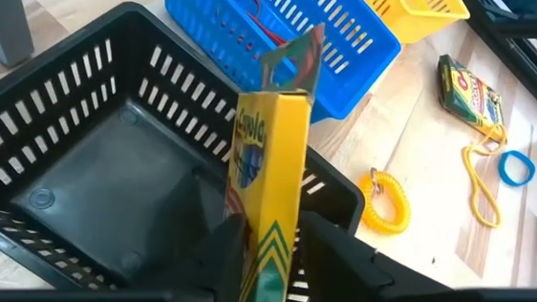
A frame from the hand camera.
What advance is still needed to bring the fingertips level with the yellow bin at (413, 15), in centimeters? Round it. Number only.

20

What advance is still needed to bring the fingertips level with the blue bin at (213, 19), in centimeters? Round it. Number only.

11

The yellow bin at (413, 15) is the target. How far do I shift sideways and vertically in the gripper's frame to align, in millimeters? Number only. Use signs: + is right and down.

(+133, -92)

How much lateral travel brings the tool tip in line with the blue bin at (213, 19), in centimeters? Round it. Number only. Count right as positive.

-3

